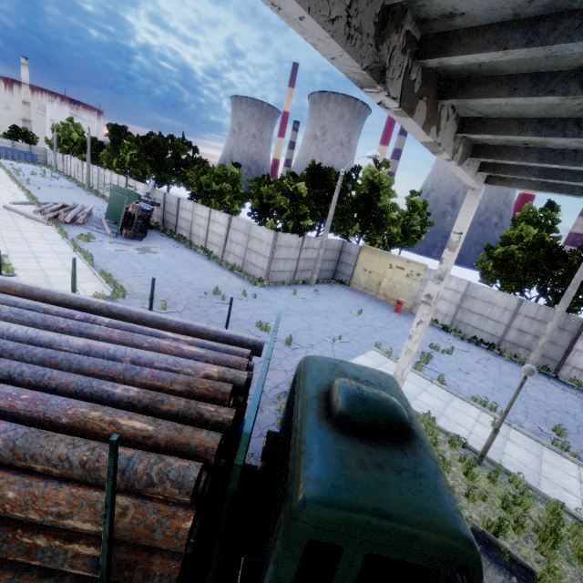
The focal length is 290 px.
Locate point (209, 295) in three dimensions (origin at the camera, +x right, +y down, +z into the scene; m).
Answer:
(-4.61, 0.23, 16.47)

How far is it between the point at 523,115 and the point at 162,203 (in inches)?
1253

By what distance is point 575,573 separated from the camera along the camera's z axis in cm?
636

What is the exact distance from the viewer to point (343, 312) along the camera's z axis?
19.1m

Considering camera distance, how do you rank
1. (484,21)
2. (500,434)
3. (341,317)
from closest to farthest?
(484,21) → (500,434) → (341,317)

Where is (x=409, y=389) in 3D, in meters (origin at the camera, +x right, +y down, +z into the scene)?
(4.85, 4.03, 11.98)

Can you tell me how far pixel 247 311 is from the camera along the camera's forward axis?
51.3 ft

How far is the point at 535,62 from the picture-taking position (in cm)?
357

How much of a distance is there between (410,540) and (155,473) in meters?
2.32

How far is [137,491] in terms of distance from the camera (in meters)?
2.53

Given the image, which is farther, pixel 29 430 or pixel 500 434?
pixel 500 434

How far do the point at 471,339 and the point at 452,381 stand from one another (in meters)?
7.84

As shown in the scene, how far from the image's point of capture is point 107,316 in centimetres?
512

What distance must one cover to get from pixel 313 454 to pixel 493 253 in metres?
35.9

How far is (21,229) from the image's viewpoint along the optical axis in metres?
19.7

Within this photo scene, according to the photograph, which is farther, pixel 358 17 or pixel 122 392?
pixel 122 392

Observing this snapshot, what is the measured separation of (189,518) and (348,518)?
138cm

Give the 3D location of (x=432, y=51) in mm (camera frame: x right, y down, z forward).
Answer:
(1745, -2977, 3615)

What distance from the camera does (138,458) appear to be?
2.62 m

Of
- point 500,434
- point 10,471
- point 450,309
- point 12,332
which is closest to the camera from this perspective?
point 10,471

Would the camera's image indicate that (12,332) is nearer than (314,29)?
No

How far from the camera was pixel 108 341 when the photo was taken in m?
4.30

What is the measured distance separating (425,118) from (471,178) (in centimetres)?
354
